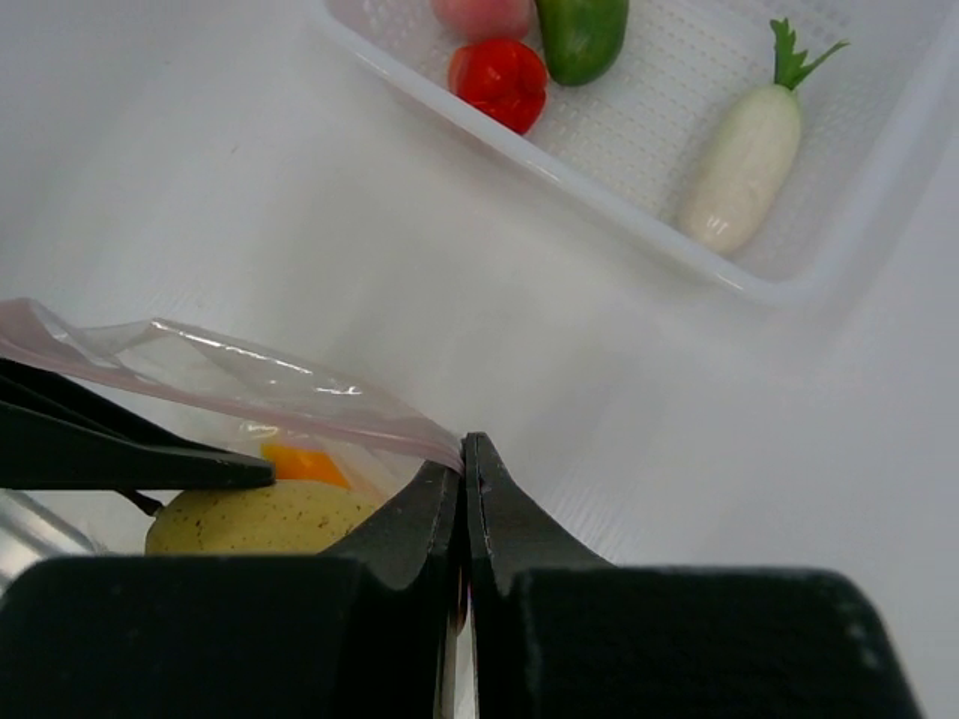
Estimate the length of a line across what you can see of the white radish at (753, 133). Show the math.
True size ≈ 5.3 cm
Edges: (724, 118), (797, 155)
Size in the image = √((797 − 724)² + (155 − 118)²) = 82 px
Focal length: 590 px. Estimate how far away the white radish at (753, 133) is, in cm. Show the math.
Distance from the camera = focal length × true size / size in the image = 590 × 5.3 / 82 = 38.1 cm
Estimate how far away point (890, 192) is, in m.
0.44
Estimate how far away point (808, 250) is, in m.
0.34
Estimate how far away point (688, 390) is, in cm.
41.3
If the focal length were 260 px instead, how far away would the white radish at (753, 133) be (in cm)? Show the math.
Distance from the camera = focal length × true size / size in the image = 260 × 5.3 / 82 = 16.8 cm
